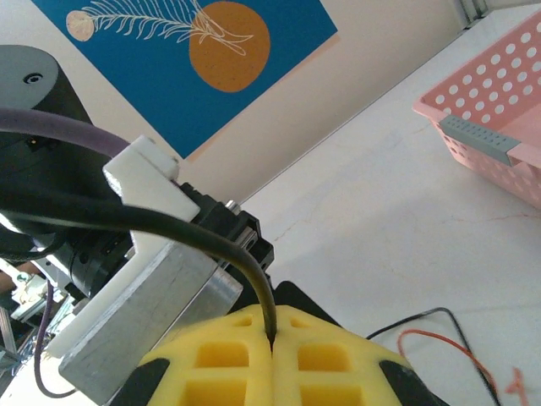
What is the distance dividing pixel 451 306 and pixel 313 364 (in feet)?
0.71

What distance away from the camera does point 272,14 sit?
62.3cm

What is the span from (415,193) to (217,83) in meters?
0.46

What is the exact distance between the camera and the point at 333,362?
0.07 metres

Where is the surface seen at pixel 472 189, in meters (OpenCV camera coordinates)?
(0.192, -0.013, 0.310)

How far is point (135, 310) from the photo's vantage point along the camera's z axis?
0.08 m

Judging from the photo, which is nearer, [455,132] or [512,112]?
[455,132]

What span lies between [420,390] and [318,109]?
0.70m

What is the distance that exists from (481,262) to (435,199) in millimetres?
94

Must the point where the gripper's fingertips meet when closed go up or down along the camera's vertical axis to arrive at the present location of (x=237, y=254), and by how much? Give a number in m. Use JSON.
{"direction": "up", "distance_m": 0.024}

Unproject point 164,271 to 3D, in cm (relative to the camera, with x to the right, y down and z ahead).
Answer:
(-2.5, 1.6, 7.9)

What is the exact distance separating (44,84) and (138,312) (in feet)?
0.32

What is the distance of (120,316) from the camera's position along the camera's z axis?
0.251 feet

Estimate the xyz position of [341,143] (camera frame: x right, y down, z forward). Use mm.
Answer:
(126, -102, 571)

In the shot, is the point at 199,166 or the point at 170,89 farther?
the point at 199,166

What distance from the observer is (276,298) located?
0.14 metres

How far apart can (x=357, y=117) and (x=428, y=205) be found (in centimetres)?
31.4

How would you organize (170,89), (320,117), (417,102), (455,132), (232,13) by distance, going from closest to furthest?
(455,132) → (417,102) → (232,13) → (170,89) → (320,117)

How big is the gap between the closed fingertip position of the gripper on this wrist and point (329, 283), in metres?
0.26

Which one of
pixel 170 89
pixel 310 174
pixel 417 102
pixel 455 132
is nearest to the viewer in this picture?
pixel 455 132

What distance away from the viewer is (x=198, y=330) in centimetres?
7.6

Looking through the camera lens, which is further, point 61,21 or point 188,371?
point 61,21

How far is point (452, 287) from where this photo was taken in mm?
253

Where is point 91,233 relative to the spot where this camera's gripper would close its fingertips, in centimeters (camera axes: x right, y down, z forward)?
(-9.1, -1.8, 7.3)

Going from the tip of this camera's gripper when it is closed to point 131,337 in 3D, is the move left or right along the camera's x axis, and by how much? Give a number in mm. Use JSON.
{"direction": "left", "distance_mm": 34}

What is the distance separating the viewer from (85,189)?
5.67 inches

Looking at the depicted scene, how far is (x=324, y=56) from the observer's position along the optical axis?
66.5 cm
